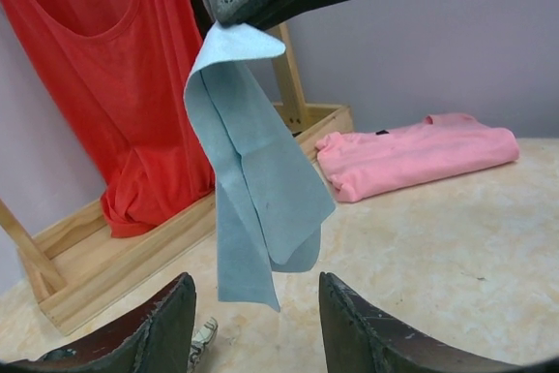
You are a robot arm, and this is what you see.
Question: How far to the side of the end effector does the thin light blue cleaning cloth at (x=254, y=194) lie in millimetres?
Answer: left: 1

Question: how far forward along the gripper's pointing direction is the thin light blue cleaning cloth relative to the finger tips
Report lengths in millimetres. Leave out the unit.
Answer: 33

